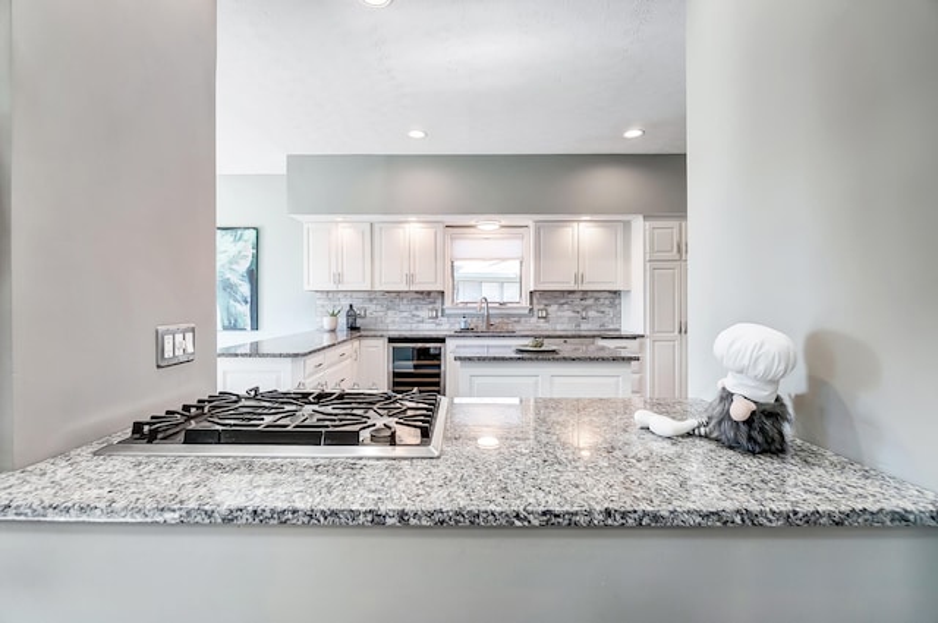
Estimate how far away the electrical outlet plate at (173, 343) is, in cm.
122.2
